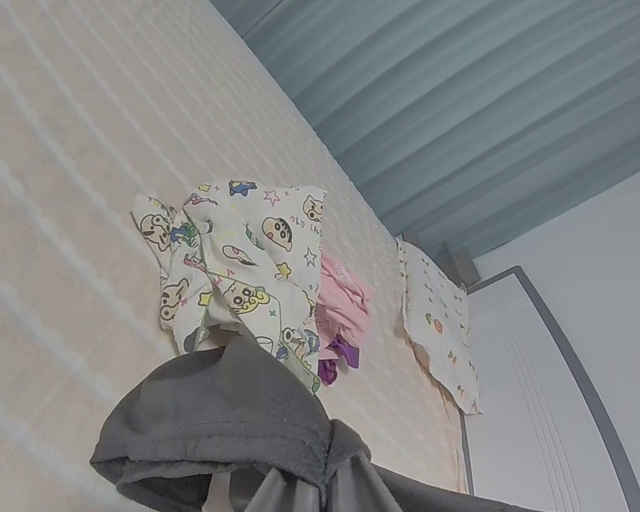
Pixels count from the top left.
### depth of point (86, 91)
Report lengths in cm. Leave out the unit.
37.8

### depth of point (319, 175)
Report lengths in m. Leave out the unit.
1.042

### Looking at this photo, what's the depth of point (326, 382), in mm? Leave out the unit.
493

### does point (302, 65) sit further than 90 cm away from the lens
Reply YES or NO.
YES

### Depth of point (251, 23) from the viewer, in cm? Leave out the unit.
141.8

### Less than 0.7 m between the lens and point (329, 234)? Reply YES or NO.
NO

